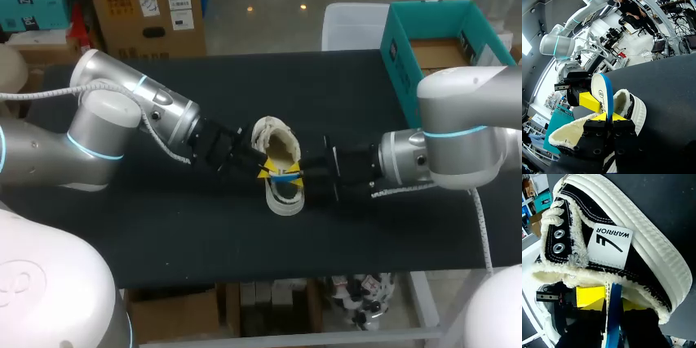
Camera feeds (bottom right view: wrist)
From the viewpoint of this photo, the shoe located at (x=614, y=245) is 10 centimetres away.
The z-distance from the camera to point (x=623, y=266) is 9 centimetres.
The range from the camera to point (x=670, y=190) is 7 centimetres.
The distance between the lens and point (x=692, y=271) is 9 centimetres.
